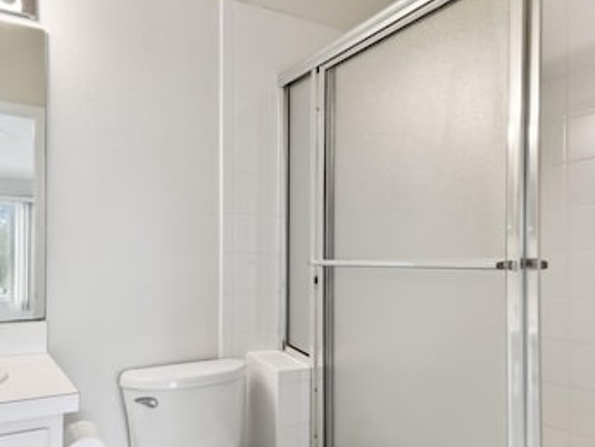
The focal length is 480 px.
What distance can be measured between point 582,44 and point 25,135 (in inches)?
71.4

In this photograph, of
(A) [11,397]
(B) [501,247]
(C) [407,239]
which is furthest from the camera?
(C) [407,239]

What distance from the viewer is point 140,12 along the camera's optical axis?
1.62 m

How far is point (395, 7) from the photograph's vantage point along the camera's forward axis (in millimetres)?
1431

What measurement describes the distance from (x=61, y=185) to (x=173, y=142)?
0.40 meters

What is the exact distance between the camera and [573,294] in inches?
67.0

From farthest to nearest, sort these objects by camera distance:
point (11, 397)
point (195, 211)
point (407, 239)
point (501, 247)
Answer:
point (195, 211)
point (407, 239)
point (501, 247)
point (11, 397)

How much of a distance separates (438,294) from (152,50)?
120 cm

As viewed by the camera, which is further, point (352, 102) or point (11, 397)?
point (352, 102)

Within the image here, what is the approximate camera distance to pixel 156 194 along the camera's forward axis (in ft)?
5.24

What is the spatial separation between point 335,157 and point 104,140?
77cm

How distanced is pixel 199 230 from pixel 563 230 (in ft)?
4.09

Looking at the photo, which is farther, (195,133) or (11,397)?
(195,133)

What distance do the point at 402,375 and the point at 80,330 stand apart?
3.27 ft

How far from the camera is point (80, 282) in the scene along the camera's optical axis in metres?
1.44

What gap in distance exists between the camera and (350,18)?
7.13ft

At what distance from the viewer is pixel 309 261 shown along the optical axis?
1.75 m

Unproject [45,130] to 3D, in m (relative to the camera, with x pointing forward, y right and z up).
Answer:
(1.41, -0.77, 0.28)

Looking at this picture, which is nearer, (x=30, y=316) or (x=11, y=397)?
(x=11, y=397)

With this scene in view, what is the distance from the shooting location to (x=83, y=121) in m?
1.49

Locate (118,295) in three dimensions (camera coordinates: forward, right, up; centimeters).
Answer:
(151, -59, -24)

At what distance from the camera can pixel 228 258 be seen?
5.68 ft

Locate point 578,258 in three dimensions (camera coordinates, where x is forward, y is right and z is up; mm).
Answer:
(1693, 920, -123)
